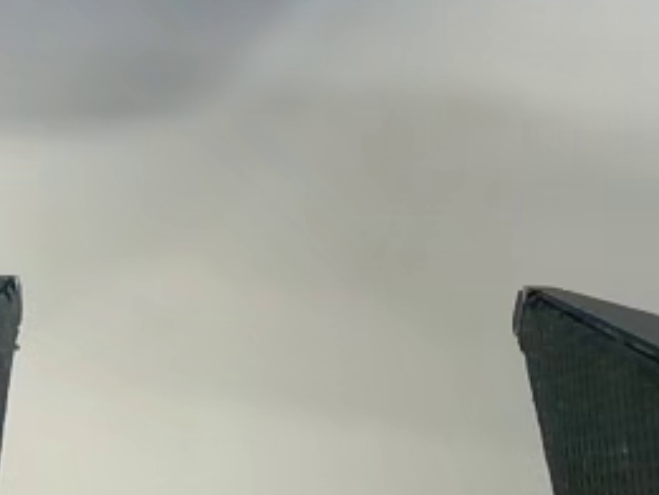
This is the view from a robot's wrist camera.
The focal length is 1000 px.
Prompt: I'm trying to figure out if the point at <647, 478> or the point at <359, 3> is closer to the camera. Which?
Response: point at <647, 478>

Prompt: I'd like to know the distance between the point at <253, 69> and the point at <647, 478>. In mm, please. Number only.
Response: 131

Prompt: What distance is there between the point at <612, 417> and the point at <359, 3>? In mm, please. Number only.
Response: 130

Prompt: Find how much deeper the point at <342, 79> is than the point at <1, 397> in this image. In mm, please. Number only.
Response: 99

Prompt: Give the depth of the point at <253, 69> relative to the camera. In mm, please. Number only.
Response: 192

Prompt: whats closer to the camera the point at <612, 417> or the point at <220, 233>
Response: point at <612, 417>

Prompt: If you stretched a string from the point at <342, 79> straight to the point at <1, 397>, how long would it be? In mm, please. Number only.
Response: 114

